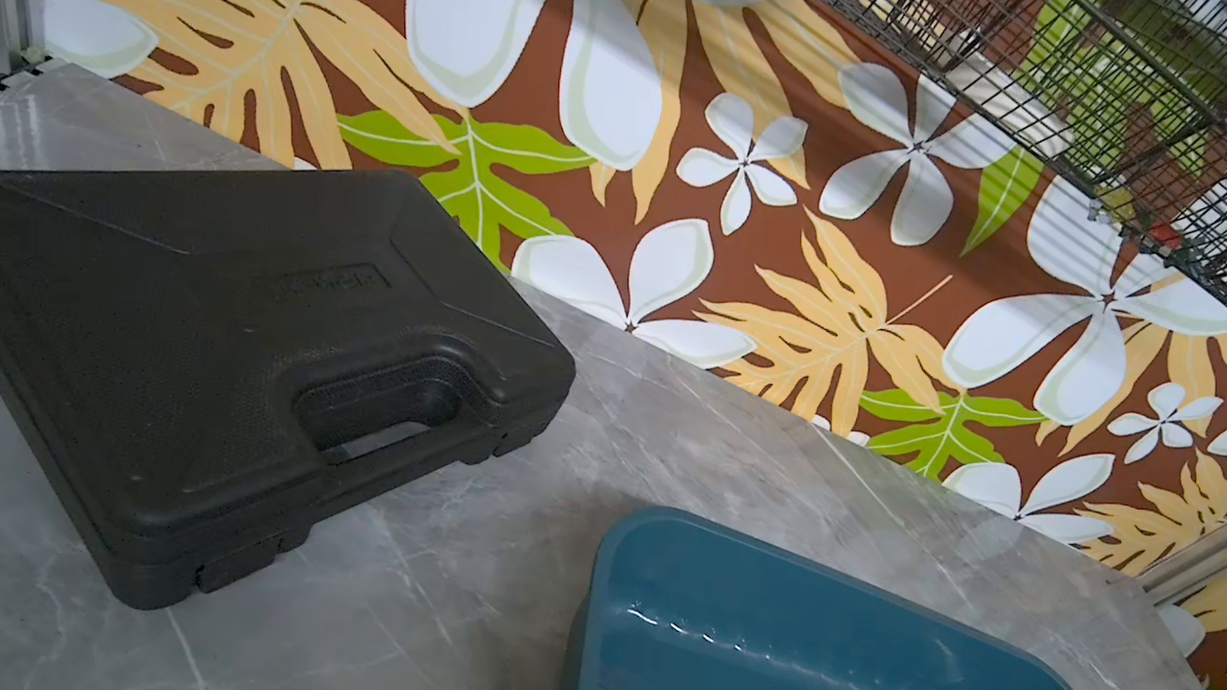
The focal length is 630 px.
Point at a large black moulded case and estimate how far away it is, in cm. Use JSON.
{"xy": [216, 330], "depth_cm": 26.7}
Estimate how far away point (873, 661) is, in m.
0.39
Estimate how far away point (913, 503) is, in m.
0.61
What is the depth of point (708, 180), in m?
0.49
